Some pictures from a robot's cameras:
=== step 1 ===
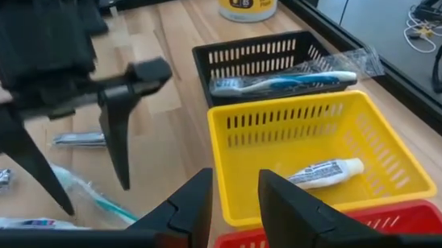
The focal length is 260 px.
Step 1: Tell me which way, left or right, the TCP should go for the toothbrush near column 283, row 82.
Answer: right
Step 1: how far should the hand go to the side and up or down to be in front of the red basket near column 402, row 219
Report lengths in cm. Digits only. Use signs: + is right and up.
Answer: [+12.1, -6.6]
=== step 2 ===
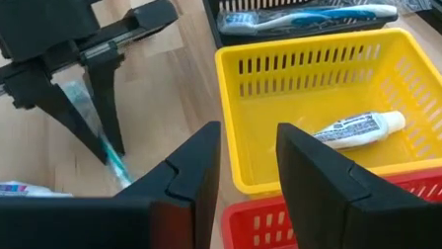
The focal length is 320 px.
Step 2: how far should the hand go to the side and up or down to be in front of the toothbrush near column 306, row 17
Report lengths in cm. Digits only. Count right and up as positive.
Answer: [+6.3, +0.6]
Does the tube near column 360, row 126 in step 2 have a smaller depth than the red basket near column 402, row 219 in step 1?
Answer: no
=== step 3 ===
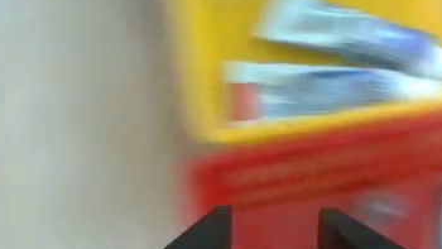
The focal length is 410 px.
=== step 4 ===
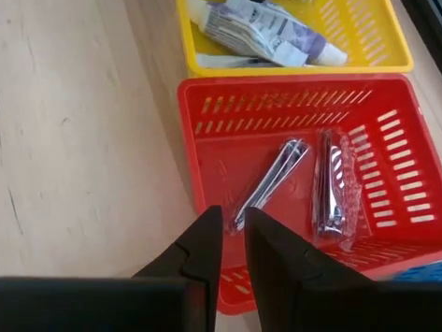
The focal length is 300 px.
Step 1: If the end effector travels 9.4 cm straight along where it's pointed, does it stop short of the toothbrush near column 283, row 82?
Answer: yes
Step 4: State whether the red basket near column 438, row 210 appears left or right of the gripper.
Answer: right
